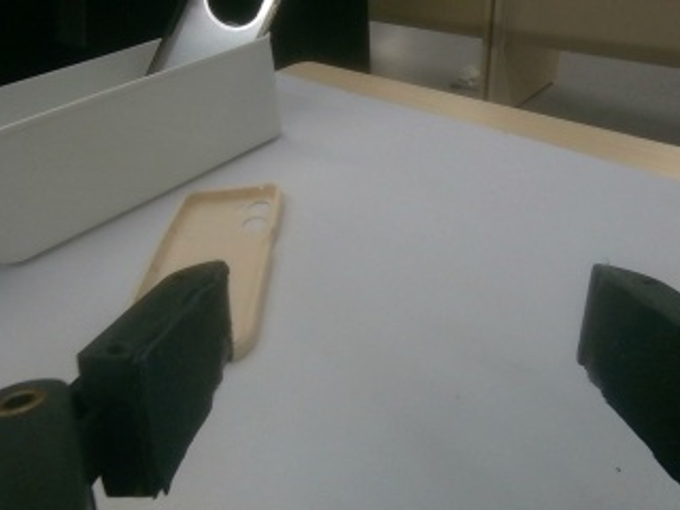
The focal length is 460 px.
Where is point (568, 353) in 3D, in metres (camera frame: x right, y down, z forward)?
(0.119, 0.051, 0.233)

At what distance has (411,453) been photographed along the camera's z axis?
0.674 ft

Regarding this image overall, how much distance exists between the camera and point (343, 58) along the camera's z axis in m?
1.409

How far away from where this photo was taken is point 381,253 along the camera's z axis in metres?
0.311

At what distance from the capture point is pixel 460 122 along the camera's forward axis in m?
0.445

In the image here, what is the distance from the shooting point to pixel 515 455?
0.198m

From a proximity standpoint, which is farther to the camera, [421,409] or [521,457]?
[421,409]

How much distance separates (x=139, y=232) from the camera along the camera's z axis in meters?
0.363

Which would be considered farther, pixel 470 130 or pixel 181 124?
pixel 470 130

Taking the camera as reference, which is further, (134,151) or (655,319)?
(134,151)

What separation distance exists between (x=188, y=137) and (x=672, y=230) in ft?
1.204

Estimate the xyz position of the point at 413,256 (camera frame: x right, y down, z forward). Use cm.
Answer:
(4.9, 0.1, 30.5)

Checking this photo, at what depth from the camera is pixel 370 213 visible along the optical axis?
34.8 centimetres

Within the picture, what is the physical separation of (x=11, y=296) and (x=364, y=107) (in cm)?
35.6

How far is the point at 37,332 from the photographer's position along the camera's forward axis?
0.293 metres

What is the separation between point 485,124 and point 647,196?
7.79 inches

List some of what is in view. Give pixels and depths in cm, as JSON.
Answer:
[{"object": "beige case", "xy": [222, 245], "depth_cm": 33.8}]

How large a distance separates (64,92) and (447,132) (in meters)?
0.334
